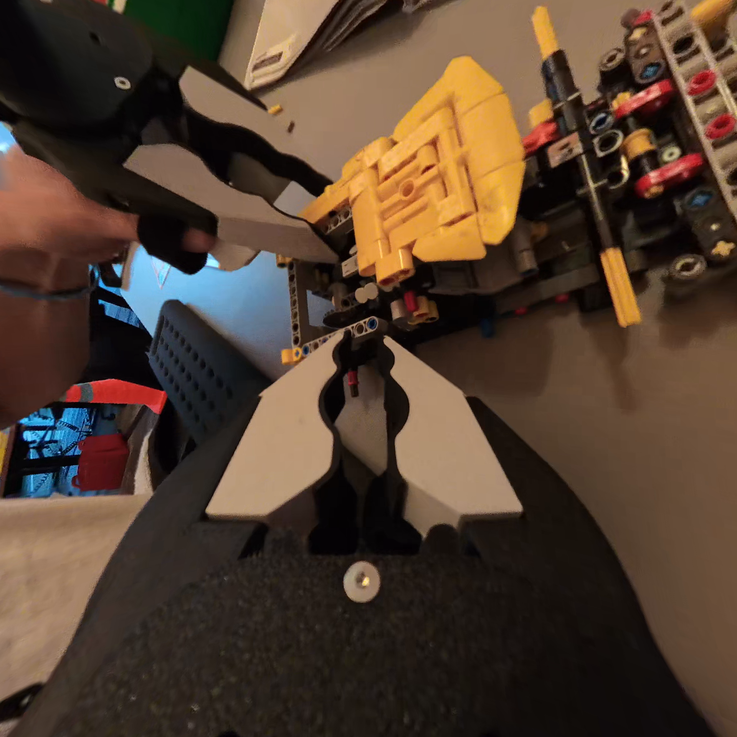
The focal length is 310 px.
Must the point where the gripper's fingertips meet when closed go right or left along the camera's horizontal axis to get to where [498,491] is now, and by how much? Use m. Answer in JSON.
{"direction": "right", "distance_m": 0.029}

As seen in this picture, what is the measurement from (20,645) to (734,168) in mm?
379

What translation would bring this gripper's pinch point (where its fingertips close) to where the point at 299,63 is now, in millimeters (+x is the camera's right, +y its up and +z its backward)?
(-63, 268, -134)

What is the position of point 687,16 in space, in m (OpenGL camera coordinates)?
(0.097, 0.107, -0.094)

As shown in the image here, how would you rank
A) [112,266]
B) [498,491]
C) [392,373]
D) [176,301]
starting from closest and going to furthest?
[498,491] < [392,373] < [176,301] < [112,266]

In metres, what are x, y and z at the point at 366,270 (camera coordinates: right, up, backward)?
(-0.001, 0.042, -0.132)

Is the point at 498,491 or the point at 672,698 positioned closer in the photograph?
the point at 672,698

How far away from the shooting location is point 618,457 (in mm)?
116

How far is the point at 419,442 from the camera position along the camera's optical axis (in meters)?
0.079

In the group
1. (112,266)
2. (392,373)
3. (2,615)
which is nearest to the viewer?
(392,373)

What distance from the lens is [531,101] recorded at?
151 mm

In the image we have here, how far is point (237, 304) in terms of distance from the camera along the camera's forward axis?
0.319 meters

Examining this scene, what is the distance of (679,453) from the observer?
106mm

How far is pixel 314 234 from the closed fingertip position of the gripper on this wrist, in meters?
0.063

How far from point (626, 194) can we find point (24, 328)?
38.7 cm

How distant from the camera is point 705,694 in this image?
96 mm

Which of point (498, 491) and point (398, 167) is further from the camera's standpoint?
point (398, 167)

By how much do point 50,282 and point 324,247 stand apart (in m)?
0.200

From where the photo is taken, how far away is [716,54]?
93 millimetres

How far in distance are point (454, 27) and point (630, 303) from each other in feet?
0.670

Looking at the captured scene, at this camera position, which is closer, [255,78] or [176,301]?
[255,78]

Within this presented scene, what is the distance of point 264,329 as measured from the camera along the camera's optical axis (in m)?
0.282

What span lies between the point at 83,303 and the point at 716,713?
421 millimetres

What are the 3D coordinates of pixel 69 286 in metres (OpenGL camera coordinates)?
(-0.220, 0.061, -0.227)

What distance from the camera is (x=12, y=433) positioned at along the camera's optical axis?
8.059 ft

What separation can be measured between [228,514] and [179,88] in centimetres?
19.9

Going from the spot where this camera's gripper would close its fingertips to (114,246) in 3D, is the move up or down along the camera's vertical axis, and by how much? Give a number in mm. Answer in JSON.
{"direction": "up", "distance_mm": 60}
